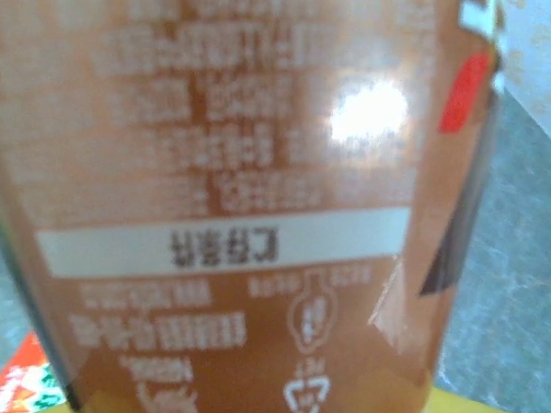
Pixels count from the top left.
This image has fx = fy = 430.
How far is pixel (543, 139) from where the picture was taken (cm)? 50.4 cm.
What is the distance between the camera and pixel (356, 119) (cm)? 4.6 cm.
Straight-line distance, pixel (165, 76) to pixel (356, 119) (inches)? 0.8 in.
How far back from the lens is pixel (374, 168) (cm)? 4.7 cm.
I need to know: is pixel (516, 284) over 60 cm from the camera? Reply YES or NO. NO.
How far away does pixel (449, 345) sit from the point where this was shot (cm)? 34.0 cm.
